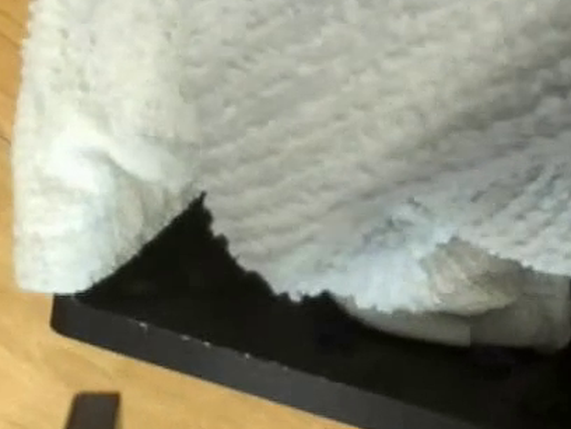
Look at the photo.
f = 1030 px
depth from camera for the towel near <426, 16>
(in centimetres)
Around 15.6 cm.
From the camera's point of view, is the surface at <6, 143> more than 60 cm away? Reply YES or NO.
NO.
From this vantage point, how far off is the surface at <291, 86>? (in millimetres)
Around 168 mm.
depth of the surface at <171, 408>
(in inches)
Around 16.0 in.
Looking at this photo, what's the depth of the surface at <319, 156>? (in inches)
Around 6.7 in.
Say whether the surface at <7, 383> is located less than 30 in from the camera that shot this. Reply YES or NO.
YES.
